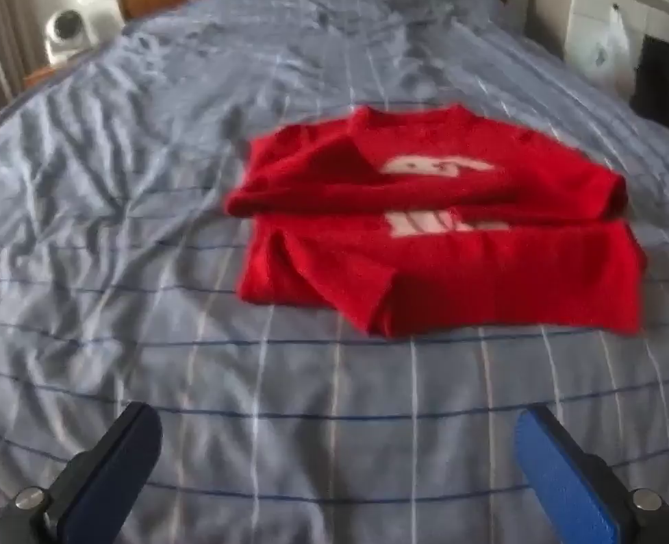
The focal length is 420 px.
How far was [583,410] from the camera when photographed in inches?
9.30

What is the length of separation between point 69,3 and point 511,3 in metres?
2.161

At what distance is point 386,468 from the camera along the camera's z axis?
229 mm

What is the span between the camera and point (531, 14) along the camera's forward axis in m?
1.529

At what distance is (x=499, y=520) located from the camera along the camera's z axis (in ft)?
0.653

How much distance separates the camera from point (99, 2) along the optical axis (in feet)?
5.078

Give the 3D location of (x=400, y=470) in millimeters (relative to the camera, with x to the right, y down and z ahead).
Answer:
(39, 117, 228)

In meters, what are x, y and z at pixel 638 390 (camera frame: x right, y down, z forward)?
(0.218, 0.083, 0.237)

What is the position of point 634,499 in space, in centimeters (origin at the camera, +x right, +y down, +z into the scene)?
(6.1, 4.6, 6.0)

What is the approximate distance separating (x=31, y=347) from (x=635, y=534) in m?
0.398

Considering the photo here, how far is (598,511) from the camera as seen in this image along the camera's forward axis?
6.1 cm

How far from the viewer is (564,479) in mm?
78

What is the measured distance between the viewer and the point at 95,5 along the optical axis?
155.6 centimetres

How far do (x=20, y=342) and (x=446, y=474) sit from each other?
0.356 m

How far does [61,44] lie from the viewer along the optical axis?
5.207 feet
